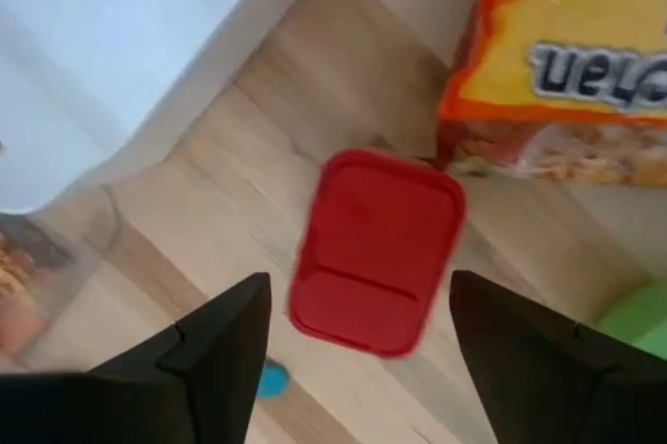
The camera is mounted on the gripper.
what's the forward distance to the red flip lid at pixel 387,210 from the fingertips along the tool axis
approximately 26 millimeters
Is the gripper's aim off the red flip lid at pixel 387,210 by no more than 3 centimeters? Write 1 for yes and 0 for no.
1
